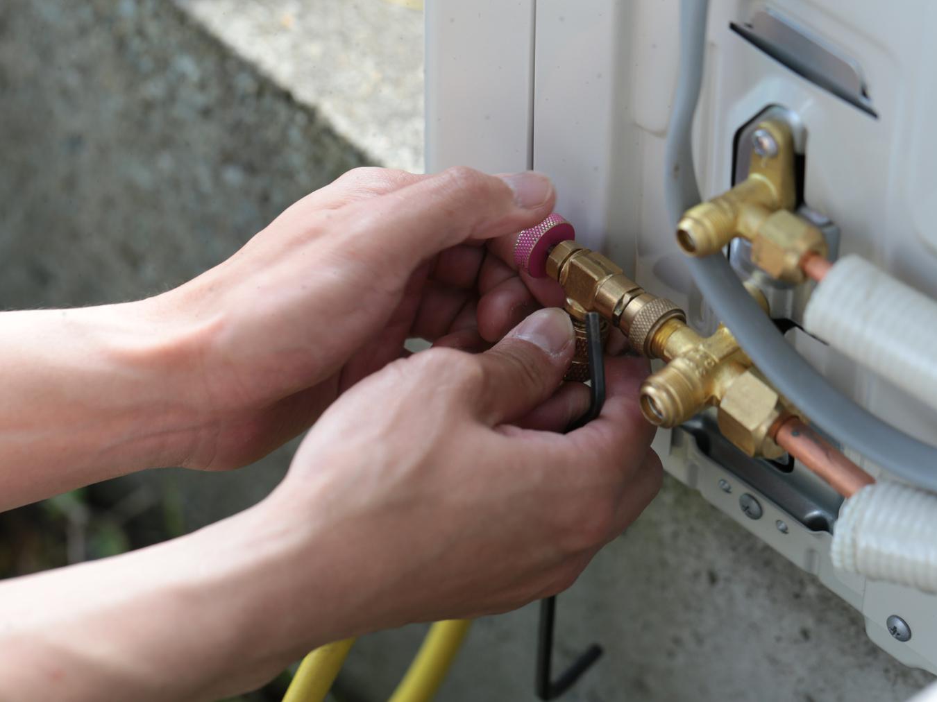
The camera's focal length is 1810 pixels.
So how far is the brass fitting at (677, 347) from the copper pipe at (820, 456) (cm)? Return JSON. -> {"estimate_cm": 6.1}
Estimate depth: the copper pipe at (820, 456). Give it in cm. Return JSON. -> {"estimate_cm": 55.4}
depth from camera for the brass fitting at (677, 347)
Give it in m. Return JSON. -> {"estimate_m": 0.582}
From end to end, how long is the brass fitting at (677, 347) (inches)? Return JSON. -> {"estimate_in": 3.8}
